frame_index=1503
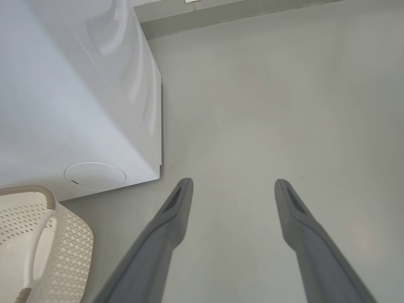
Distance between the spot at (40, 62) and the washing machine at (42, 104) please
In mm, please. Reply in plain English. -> Estimated: 61 mm.
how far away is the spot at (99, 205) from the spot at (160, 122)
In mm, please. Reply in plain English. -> Around 229 mm.
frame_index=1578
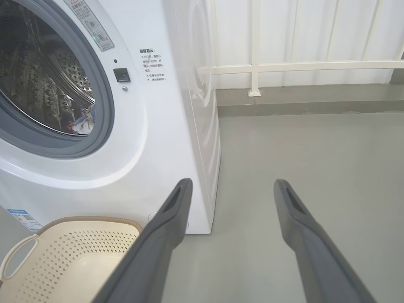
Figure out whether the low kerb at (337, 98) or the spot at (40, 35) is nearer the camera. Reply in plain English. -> The spot at (40, 35) is nearer.
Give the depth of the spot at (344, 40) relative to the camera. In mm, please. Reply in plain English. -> Approximately 880 mm.
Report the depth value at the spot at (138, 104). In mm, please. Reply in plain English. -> It's roughly 359 mm from the lens.
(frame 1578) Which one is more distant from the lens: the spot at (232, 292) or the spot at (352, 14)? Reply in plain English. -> I'd go with the spot at (352, 14).
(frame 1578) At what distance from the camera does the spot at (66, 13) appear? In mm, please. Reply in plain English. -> The depth is 292 mm.
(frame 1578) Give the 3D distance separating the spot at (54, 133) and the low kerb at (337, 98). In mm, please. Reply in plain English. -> 1114 mm
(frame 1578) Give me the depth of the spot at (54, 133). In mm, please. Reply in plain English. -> Somewhere near 501 mm.
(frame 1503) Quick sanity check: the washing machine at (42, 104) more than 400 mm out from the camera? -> nope
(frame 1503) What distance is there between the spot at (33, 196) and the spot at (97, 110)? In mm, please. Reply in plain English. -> Around 212 mm, point to point.
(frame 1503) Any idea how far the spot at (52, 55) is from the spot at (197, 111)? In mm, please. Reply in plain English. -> roughly 356 mm
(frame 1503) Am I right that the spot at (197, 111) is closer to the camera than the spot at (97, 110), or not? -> nope
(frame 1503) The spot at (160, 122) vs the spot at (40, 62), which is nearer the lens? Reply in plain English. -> The spot at (40, 62), I think.
